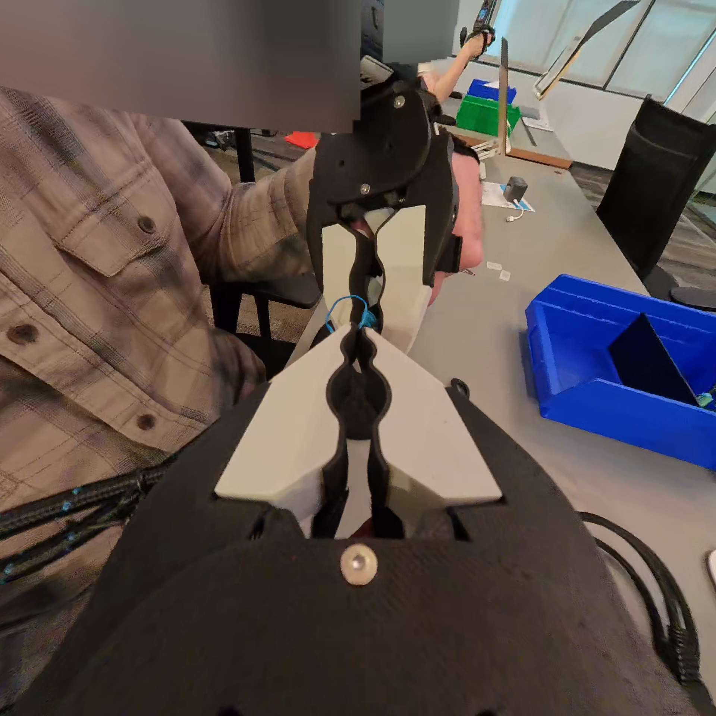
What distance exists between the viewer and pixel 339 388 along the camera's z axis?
0.10m

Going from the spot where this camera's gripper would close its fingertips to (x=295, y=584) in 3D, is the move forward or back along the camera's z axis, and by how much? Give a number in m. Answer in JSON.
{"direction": "back", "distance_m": 0.105}

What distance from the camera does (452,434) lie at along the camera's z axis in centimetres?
7.9

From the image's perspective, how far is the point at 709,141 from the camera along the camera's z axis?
742 mm

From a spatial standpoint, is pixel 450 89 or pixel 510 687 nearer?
pixel 510 687

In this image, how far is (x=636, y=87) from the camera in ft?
11.52

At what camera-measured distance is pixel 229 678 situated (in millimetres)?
39

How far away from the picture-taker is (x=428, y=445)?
0.07 meters

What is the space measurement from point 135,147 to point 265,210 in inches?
4.56

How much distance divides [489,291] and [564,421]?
28.4cm

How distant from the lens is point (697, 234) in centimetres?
305.5

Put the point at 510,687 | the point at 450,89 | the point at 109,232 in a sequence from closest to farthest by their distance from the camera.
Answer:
the point at 510,687
the point at 109,232
the point at 450,89

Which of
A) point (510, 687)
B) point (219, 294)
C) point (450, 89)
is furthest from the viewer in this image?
point (450, 89)

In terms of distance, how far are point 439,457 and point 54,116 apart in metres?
0.29

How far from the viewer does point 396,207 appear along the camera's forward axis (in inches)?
6.51

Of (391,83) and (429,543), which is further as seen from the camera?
(391,83)

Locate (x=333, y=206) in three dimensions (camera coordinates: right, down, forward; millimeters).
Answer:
(-15, -92, 183)

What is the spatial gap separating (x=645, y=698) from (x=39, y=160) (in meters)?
0.32

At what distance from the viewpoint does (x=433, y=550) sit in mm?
52

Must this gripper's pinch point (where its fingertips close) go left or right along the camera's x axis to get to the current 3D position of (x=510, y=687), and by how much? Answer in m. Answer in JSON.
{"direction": "right", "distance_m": 0.019}

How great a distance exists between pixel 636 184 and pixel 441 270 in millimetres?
1309

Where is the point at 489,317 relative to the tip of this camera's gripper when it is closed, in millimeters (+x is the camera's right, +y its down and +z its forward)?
(230, -55, 374)

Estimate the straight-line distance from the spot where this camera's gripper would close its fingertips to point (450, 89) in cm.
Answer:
175.0

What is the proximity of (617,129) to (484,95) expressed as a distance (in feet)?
10.81

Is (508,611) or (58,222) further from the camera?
(58,222)

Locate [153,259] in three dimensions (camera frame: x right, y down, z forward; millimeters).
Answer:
(-170, -82, 250)

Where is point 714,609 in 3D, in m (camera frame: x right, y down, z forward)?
(0.338, 0.238, 0.285)
